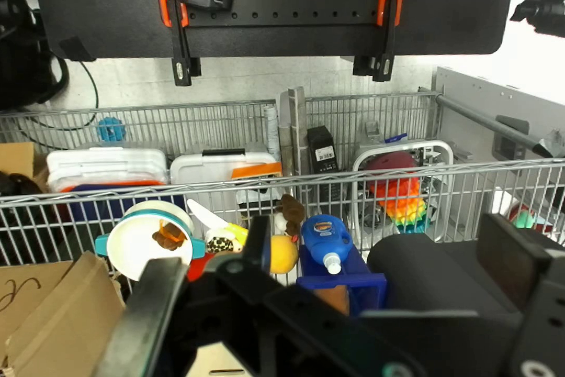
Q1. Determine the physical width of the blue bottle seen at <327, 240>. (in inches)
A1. 2.8 inches

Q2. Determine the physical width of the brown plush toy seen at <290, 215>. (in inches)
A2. 1.7 inches

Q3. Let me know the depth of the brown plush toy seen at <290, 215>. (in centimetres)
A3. 62.2 centimetres

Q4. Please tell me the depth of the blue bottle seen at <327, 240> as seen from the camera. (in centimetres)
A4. 59.6 centimetres

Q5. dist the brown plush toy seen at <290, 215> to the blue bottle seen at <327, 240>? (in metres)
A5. 0.074 metres

